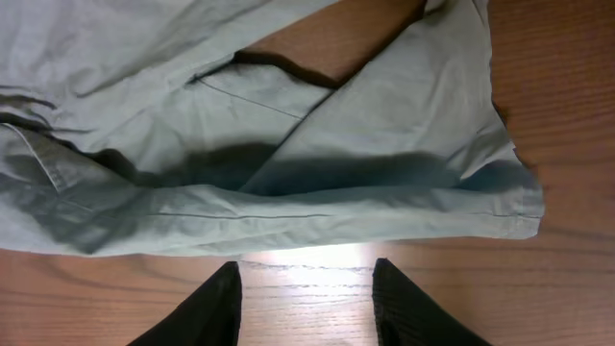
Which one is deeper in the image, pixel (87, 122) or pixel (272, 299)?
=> Looks like pixel (272, 299).
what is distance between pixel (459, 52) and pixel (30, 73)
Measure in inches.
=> Just about 12.6 inches.
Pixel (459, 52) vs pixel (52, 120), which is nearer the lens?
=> Pixel (459, 52) is nearer.
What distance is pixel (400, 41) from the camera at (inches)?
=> Somewhere near 8.3 inches.
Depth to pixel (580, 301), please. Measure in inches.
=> I'd estimate 10.3 inches.
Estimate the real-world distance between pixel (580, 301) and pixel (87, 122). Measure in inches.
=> The distance is about 17.1 inches.
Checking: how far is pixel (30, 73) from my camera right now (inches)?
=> About 9.5 inches from the camera.
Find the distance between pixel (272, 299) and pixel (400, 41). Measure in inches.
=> My estimate is 9.5 inches.
